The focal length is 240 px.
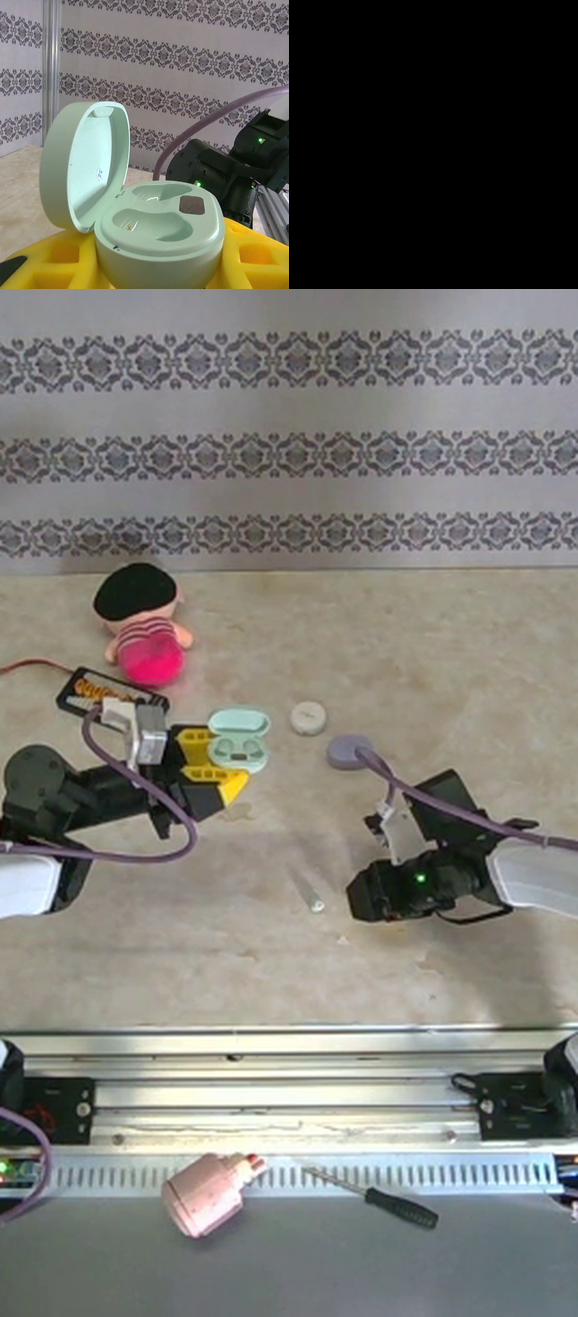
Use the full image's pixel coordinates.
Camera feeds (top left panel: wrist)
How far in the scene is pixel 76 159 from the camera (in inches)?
3.12

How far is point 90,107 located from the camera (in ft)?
0.237

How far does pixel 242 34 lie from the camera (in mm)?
628

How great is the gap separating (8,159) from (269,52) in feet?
2.546

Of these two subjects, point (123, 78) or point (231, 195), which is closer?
point (231, 195)

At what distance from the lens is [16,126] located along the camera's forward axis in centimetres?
71.8

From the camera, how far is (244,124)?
69.4 cm

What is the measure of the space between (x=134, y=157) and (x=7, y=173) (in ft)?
1.226

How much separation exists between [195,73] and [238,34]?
0.503 ft

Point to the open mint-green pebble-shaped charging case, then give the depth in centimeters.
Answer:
(132, 205), 8.2 centimeters

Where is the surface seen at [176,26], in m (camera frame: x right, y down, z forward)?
(0.090, -0.333, 0.666)

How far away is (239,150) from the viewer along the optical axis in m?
0.312

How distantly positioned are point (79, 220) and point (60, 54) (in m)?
0.806

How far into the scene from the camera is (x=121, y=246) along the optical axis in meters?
0.060

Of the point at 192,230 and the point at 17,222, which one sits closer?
the point at 192,230

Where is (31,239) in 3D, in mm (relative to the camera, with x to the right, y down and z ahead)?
(-189, 159, 403)

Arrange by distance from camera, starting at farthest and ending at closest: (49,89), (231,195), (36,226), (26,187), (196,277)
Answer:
(49,89) → (26,187) → (36,226) → (231,195) → (196,277)

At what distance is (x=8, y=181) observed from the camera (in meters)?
0.565
